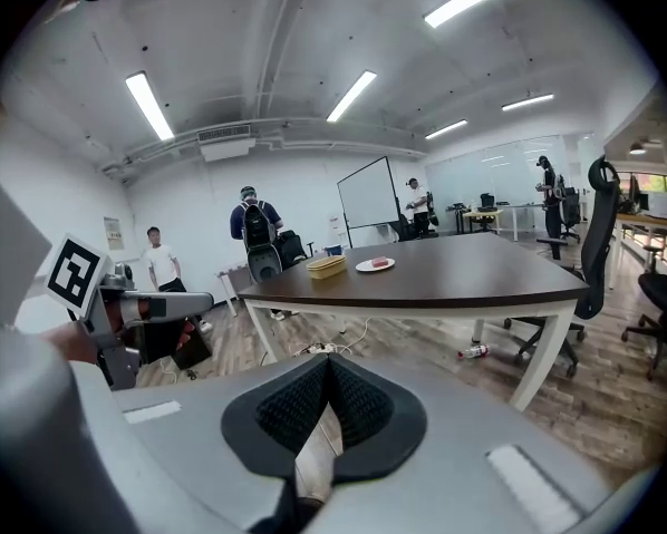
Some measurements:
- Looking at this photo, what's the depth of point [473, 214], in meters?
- Point [473, 214] sits about 2.45 meters away.
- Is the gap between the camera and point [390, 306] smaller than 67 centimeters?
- Yes.
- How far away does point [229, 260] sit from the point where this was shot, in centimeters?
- Somewhere near 315 centimeters.
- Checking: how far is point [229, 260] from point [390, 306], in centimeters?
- Somewhere around 359 centimeters.
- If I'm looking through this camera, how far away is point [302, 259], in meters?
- It's about 3.48 meters away.
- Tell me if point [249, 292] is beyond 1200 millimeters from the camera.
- No.
